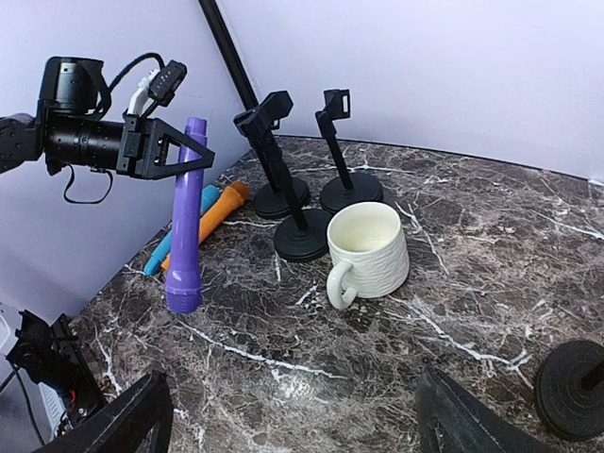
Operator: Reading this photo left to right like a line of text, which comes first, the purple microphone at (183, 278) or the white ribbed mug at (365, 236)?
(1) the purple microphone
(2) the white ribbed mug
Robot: 1
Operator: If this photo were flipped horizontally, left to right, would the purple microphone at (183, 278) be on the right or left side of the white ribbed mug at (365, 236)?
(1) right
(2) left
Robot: 1
